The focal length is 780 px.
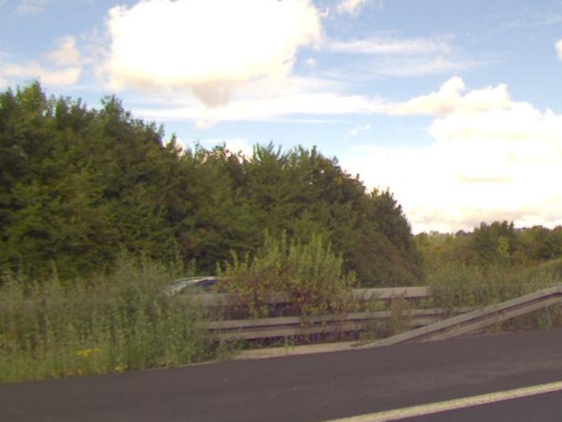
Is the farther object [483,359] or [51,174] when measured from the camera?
[51,174]

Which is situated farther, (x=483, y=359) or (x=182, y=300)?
(x=182, y=300)

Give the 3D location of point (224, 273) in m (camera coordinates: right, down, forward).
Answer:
(-0.93, 1.04, 13.63)

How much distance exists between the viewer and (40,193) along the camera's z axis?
44904 mm

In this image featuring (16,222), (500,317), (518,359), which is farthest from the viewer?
(16,222)

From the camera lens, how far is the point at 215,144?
62.2m

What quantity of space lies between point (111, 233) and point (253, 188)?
18.0m

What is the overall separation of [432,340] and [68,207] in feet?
120

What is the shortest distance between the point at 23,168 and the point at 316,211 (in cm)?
2332

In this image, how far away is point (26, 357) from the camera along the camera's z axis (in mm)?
10476

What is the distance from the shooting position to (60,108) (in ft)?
165

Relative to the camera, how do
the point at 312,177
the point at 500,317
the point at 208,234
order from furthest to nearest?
1. the point at 312,177
2. the point at 208,234
3. the point at 500,317

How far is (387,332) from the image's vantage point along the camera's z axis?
1204cm

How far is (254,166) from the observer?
6152cm

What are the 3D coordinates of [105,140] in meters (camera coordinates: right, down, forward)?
(-10.39, -4.06, 49.74)

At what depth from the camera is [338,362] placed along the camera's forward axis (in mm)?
9194

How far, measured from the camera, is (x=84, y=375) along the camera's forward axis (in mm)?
8670

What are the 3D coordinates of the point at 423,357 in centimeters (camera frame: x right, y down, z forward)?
(179, 177, 961)

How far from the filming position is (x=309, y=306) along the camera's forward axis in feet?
43.4

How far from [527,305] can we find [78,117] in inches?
1586

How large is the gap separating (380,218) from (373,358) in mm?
68824

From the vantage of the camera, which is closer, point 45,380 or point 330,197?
point 45,380

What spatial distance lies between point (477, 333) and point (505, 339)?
179cm
